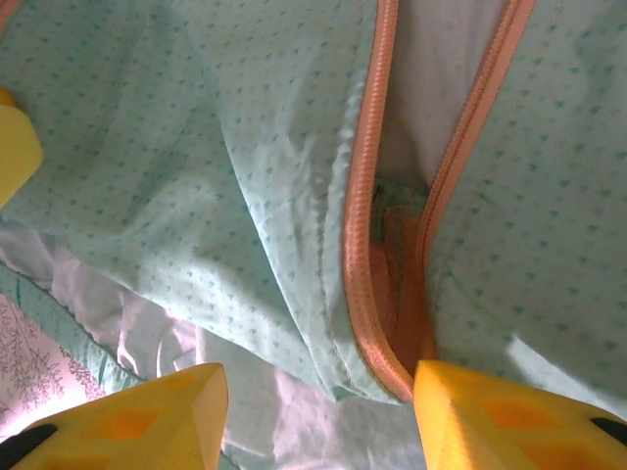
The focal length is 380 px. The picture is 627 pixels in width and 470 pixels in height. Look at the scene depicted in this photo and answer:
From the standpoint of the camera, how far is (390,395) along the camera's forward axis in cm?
10.0

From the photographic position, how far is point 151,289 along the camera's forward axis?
144 millimetres

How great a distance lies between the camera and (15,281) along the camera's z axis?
0.662ft

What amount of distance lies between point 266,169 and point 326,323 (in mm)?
47

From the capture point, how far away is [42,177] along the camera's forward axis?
139 millimetres

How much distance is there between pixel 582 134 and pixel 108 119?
6.21 inches

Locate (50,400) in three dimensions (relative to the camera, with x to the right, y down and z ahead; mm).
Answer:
(-141, 88, 201)

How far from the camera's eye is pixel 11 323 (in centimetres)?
21.1

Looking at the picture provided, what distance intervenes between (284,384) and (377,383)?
55 mm

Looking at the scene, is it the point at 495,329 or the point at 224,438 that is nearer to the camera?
the point at 495,329

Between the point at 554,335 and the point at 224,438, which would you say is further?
the point at 224,438

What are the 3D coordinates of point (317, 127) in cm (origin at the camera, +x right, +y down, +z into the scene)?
(0.0, -2.9, 10.5)

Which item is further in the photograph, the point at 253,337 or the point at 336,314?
the point at 253,337

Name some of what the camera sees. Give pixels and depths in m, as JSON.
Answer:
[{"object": "orange zipper", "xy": [364, 195], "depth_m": 0.096}]

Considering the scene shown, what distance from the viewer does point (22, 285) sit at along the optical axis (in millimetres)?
201

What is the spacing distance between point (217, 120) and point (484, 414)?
0.12 meters

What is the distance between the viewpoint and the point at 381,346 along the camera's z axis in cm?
9.5

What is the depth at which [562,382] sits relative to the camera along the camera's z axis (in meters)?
0.09
